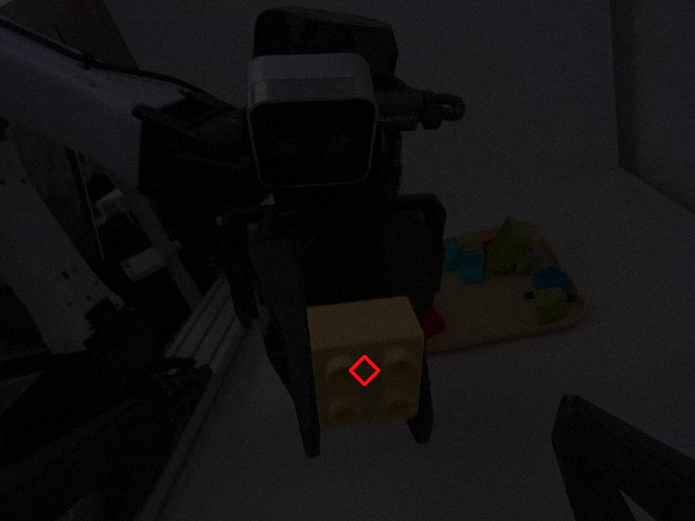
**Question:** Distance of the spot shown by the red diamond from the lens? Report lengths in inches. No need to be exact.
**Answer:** The z-distance from the camera to the spot shown by the red diamond is 5 inches.

